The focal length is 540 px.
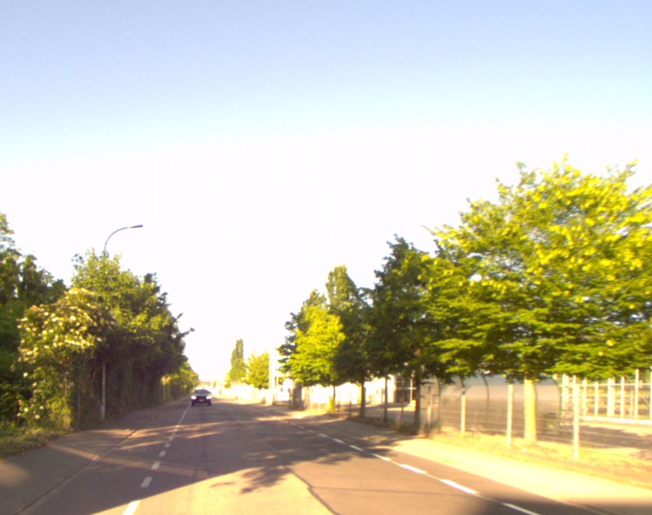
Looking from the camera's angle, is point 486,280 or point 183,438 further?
point 183,438

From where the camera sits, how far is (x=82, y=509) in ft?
21.6

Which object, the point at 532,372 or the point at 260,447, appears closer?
the point at 260,447

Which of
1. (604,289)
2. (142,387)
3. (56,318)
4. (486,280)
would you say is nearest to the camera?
(604,289)

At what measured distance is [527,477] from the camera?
11.8 metres

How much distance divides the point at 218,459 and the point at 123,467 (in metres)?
2.23

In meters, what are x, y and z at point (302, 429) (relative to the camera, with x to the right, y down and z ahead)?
(-0.88, 6.88, 21.77)

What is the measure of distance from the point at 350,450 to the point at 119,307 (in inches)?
436

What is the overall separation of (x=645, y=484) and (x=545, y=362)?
5.30m

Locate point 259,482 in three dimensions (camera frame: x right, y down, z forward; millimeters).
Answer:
(-1061, 3764, 8744)

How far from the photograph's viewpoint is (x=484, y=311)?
45.7 feet

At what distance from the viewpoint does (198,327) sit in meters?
37.7

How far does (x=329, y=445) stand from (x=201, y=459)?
16.5 ft

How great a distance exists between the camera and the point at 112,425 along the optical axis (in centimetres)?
2022

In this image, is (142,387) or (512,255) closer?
(512,255)

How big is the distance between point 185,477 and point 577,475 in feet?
26.7

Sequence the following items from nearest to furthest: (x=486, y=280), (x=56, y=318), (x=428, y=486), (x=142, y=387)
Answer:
(x=428, y=486)
(x=486, y=280)
(x=56, y=318)
(x=142, y=387)

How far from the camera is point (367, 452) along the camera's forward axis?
14.6 meters

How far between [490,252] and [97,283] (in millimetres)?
13698

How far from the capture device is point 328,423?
26.5m

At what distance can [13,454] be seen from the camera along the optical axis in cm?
1036

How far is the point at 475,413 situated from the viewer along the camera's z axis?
2324 centimetres

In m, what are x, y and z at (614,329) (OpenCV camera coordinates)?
(6.10, 1.74, 13.69)
